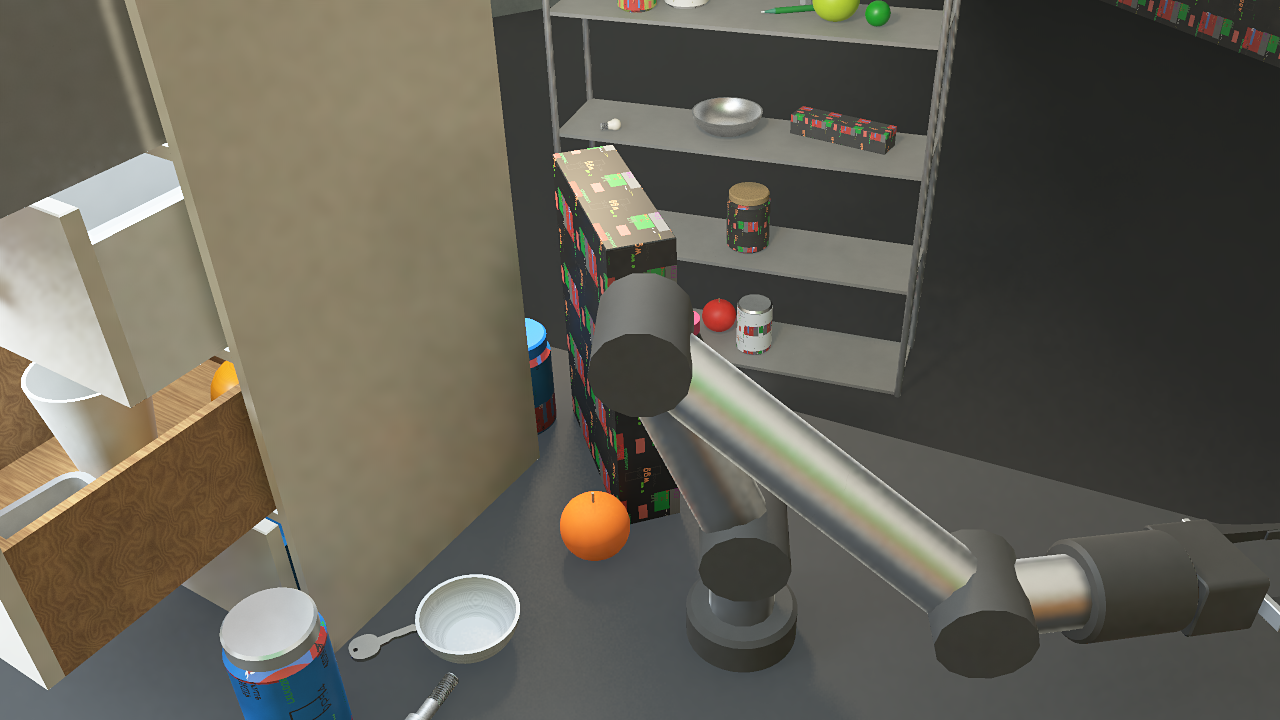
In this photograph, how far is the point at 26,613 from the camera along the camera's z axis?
645 millimetres

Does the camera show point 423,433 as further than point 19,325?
Yes

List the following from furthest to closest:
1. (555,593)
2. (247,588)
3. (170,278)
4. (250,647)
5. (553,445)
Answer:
1. (553,445)
2. (555,593)
3. (247,588)
4. (250,647)
5. (170,278)

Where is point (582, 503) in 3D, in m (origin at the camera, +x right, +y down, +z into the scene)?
(-0.048, 0.121, 0.937)

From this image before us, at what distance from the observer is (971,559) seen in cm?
72.6

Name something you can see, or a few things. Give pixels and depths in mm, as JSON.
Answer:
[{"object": "jar", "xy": [282, 659], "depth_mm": 719}, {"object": "bowl", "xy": [468, 618], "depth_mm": 904}]

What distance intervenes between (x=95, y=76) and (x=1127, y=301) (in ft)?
7.697

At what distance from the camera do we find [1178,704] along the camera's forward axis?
82.1cm

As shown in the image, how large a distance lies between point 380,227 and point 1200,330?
6.945ft

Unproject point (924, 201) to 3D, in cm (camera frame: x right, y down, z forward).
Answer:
(50.4, -28.1, 197.8)

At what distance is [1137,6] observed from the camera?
13.103ft

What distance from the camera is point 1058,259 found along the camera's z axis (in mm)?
2645

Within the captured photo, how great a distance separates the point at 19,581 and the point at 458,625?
0.345 metres

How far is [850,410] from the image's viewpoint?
7.227 ft

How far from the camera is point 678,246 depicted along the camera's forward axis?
226.3 cm

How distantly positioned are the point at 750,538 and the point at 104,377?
428mm

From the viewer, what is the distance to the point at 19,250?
637 mm

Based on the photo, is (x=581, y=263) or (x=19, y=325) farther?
(x=581, y=263)
